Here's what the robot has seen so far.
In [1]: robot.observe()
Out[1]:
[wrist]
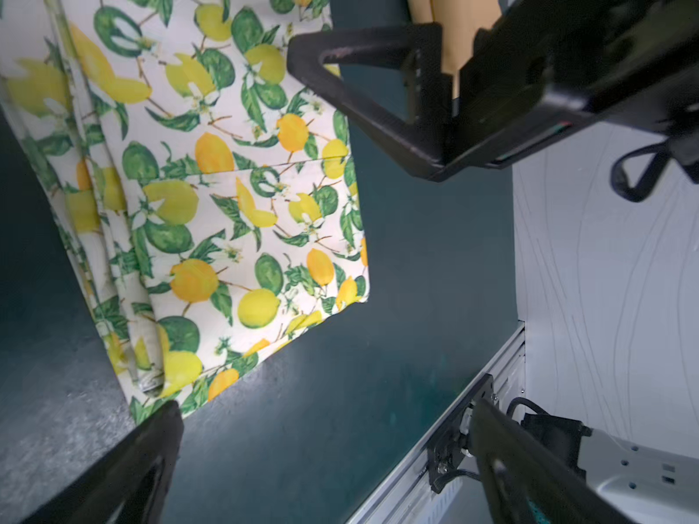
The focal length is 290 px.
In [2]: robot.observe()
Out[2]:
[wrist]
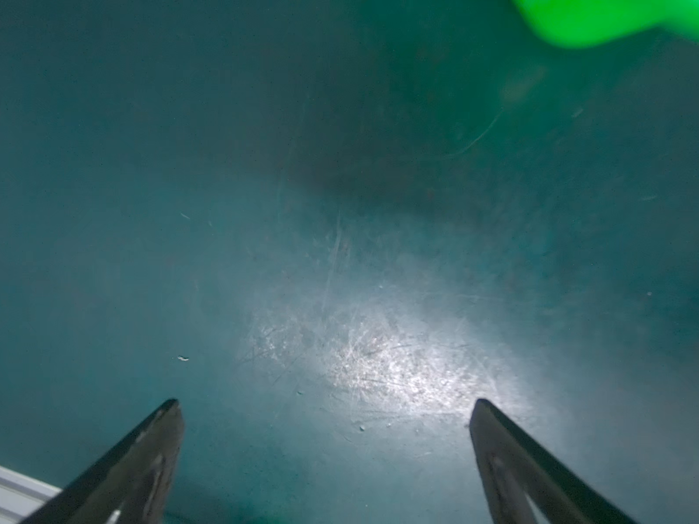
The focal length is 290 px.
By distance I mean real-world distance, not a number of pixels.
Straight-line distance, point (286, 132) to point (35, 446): 32.2 centimeters.
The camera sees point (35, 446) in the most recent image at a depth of 23.1 centimeters.
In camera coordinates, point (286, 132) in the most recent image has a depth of 17.5 centimeters.
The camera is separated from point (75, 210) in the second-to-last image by 12.0 centimeters.
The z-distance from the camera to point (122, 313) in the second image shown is 20.4 centimeters.
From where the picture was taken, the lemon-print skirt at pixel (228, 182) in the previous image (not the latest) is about 16.0 centimeters away.
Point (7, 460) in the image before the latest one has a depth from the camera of 11.5 centimeters.
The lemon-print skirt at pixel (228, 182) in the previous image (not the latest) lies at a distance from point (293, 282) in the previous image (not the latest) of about 6.8 centimeters.
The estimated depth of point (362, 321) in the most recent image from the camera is 19.5 centimeters.
